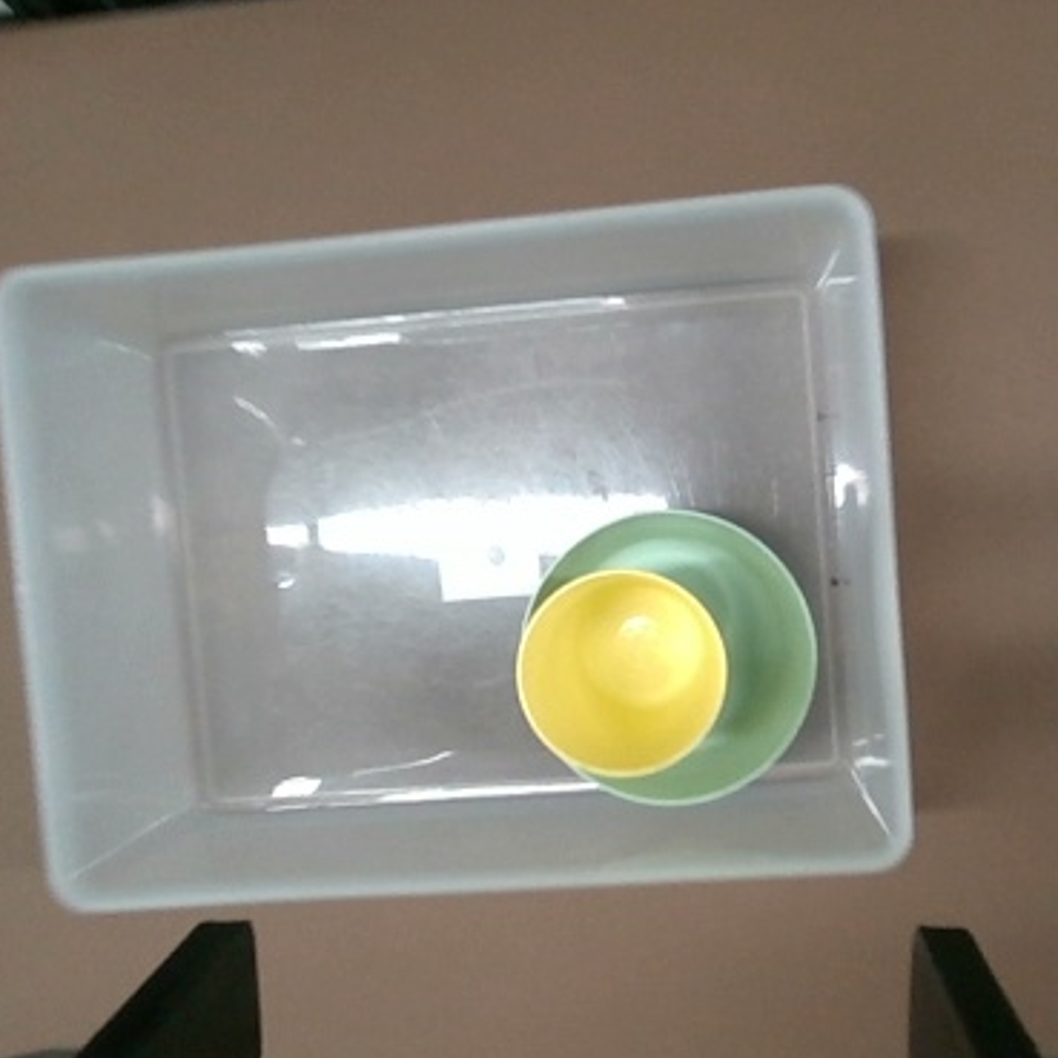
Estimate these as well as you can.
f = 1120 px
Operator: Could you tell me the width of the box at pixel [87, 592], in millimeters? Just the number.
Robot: 326
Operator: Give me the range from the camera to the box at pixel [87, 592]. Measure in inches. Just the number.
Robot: 17.7
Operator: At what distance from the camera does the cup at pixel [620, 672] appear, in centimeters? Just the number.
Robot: 42.3
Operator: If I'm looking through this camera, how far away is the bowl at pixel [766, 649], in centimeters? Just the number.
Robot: 44.5
